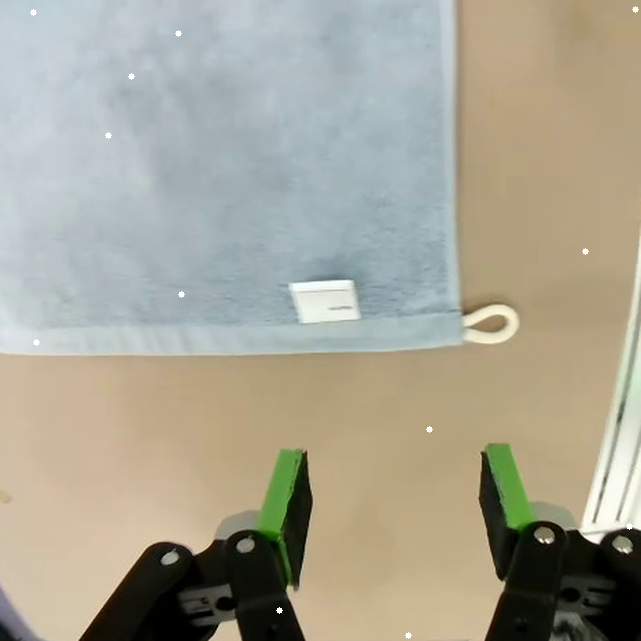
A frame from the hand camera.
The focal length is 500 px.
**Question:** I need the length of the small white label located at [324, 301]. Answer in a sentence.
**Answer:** Judging from the image, the small white label located at [324, 301] is about 35 millimeters long.

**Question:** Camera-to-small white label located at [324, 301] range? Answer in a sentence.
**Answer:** The small white label located at [324, 301] has a depth from the camera of 268 millimeters.

